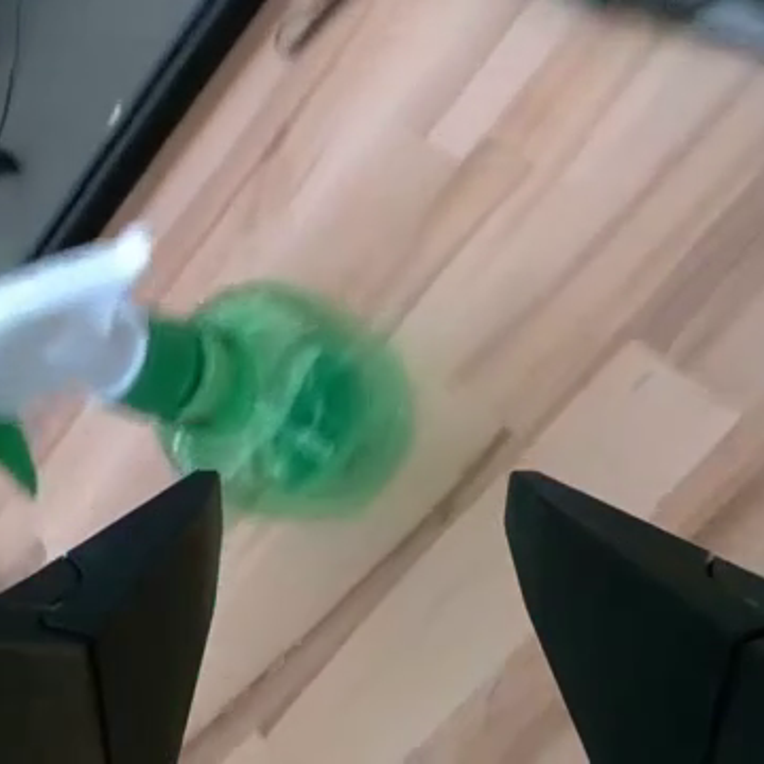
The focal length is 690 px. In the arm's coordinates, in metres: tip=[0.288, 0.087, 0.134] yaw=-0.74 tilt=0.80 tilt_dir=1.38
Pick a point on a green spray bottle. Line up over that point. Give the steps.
Green spray bottle: pixel (266, 383)
Going straight down, the gripper lands at: (542, 559)
Gap right in the image ≈ -0.071 m
Gap up in the image ≈ 0.054 m
Image right, in the arm's axes = (cos(yaw), sin(yaw)) = (cos(-0.74), sin(-0.74)) = (0.738, -0.674)
Image up, in the arm's axes = (-sin(yaw), cos(yaw)) = (0.674, 0.738)
Move = gap right * image right + gap up * image up = -0.071 * (0.738, -0.674) + 0.054 * (0.674, 0.738) = (-0.016, 0.088) m
New position = tip + move = (0.288, 0.087) + (-0.016, 0.088) = (0.272, 0.175) m
Distance to move = sqrt((-0.016)^2 + 0.088^2) = 0.089 m
Lined up to begin with (within 0.02 m)? 0.089 >= 0.02, so no
